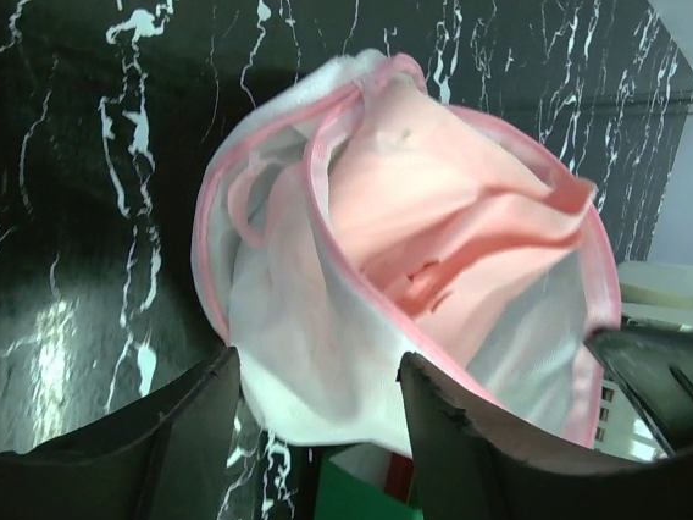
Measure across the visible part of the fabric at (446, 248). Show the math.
Physical span ≈ 18.5 cm
Opposite edges: (193, 263), (607, 240)
Span in the image = √((607 - 193)² + (263 - 240)²) = 415 px
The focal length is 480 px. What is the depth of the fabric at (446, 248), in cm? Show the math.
Distance = focal length · physical span / span in the image = 480 · 18.5 / 415 = 21.4 cm
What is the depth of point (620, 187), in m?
0.560
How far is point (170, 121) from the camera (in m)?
0.193
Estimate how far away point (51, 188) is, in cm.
17.1
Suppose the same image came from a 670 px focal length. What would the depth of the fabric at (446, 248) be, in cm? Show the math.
Distance = focal length · physical span / span in the image = 670 · 18.5 / 415 = 29.9 cm
